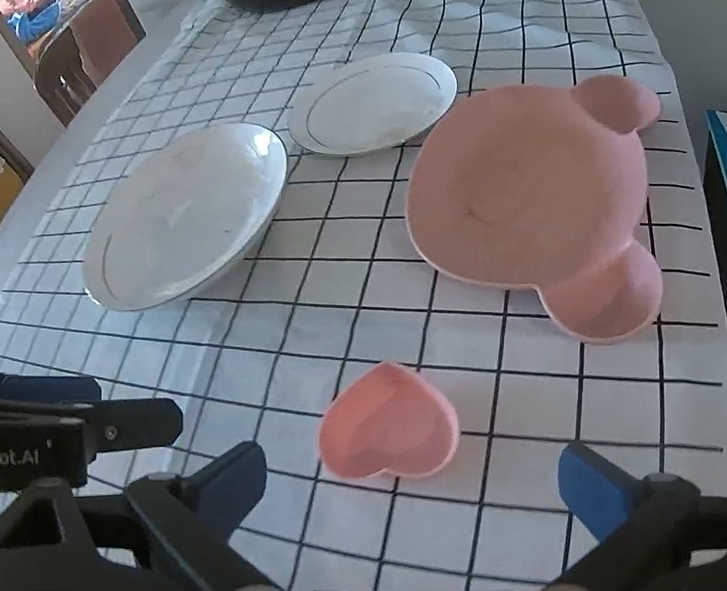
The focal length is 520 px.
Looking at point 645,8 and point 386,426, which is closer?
point 386,426

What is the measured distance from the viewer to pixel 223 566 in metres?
0.061

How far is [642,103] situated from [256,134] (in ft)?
1.050

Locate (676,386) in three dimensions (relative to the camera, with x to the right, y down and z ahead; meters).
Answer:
(0.175, 0.049, 0.251)

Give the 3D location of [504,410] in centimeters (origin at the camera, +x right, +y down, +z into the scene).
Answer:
(7.8, 6.4, 27.7)

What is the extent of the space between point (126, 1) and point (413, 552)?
150.7cm

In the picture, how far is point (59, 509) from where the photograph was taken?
0.232 feet

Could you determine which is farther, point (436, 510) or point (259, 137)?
point (259, 137)

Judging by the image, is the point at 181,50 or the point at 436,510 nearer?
the point at 436,510

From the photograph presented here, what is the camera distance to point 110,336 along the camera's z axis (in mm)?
405

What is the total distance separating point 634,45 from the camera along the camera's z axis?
428mm

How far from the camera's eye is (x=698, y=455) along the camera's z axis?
0.743 feet

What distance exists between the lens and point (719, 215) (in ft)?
2.072

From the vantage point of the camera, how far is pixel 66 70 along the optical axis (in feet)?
3.459

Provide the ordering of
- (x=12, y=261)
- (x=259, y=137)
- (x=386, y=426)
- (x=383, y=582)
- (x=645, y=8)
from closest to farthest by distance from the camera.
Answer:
1. (x=383, y=582)
2. (x=386, y=426)
3. (x=259, y=137)
4. (x=12, y=261)
5. (x=645, y=8)

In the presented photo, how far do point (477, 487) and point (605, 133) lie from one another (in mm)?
271

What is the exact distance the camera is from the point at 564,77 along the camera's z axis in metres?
0.422

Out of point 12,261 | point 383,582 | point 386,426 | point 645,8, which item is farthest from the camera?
point 645,8

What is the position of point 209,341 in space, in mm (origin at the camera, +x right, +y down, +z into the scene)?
(-113, 32, 368)

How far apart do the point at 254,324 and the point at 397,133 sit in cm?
20.1

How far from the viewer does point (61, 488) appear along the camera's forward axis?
0.078 m

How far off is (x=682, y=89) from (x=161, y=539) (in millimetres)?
1004

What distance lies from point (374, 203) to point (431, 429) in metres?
0.187
